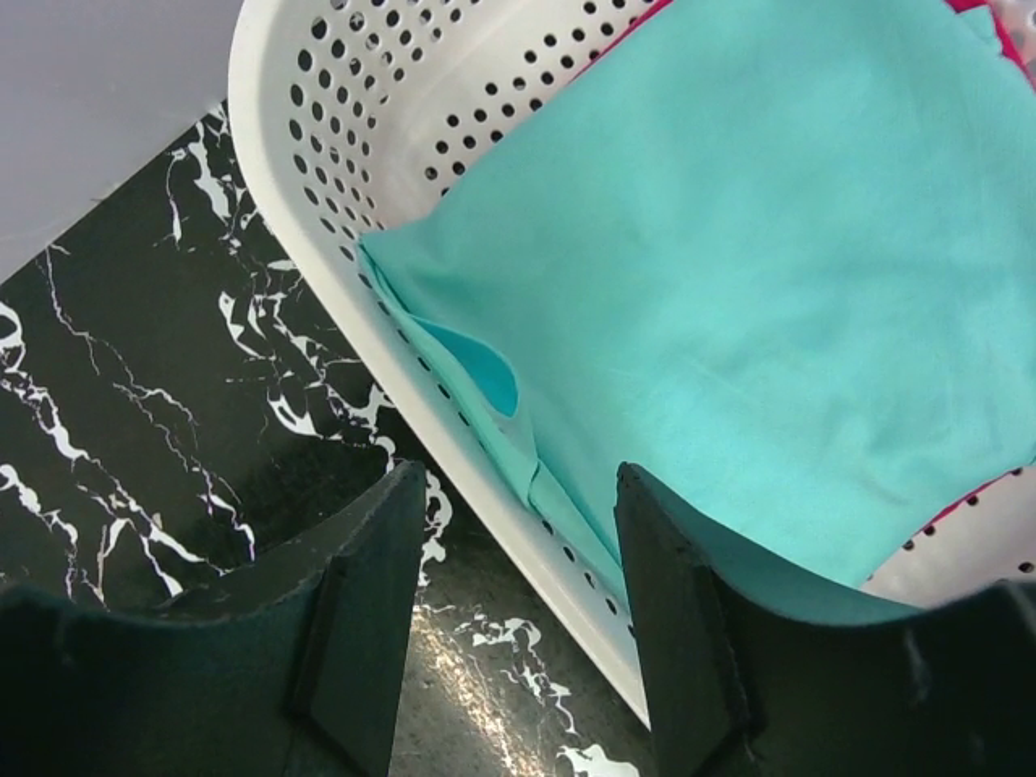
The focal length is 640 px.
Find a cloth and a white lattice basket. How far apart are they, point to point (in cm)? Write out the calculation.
Cloth: at (738, 274), depth ≈ 23.6 cm
White lattice basket: at (368, 101), depth ≈ 25.1 cm
Difference in the image plane ≈ 15.9 cm
Depth difference = 25.1 − 23.6 = 1.5 cm
Distance = √(difference in the image plane² + depth difference²) = √(15.9² + 1.5²) = 16.0 cm
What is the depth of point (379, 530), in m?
0.104
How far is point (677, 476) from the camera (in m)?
0.239
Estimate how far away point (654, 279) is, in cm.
23.6
